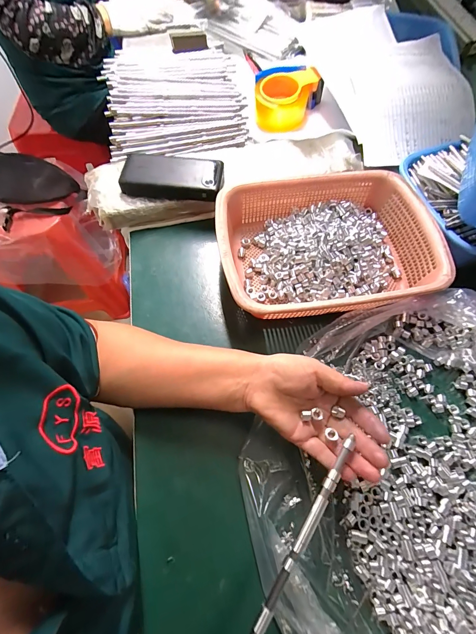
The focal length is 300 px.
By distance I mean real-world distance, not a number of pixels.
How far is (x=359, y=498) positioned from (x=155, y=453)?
234 mm

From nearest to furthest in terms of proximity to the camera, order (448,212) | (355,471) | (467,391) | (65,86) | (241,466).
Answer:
(355,471) < (241,466) < (467,391) < (448,212) < (65,86)

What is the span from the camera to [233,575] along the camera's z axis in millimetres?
305

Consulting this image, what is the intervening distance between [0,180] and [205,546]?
1.024m

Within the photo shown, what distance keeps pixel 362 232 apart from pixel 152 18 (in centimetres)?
74.2

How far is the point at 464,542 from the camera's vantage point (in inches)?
12.26

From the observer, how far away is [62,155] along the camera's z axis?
97.6 centimetres

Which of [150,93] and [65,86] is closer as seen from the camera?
[150,93]

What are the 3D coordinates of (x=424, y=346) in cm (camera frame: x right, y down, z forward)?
(25.2, 4.0, 40.3)

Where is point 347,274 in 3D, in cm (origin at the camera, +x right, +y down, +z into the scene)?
(15.5, -6.0, 42.4)

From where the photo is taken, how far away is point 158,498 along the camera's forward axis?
32.7 centimetres

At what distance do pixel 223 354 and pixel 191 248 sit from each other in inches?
8.78

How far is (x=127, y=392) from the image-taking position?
324mm

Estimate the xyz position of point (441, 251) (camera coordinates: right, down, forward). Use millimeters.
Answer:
(266, -86, 389)

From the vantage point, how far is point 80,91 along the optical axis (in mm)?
825

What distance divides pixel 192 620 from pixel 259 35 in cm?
107.5

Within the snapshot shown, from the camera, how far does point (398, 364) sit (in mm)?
392

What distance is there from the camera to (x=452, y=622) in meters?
0.281

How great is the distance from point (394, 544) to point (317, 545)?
0.266ft

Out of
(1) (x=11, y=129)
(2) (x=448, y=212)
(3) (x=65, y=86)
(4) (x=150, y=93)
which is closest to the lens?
(2) (x=448, y=212)

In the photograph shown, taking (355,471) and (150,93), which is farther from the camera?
(150,93)

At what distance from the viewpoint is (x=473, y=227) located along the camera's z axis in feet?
1.330

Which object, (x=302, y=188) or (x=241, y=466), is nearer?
(x=241, y=466)
